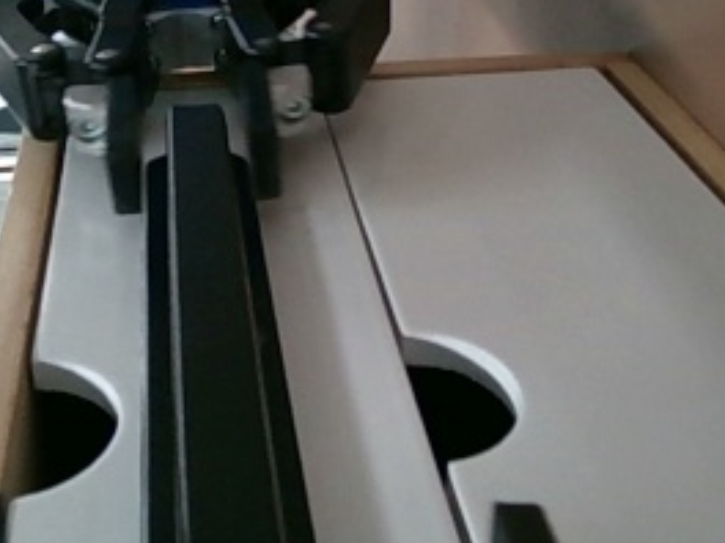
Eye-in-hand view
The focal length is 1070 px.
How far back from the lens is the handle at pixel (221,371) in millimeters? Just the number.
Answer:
174
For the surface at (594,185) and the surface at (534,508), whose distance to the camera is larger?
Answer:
surface at (594,185)
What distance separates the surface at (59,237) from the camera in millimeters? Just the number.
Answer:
262
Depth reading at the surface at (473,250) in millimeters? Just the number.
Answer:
260
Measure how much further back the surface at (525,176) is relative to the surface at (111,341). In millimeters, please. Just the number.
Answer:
65
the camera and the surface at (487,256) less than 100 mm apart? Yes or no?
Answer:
no
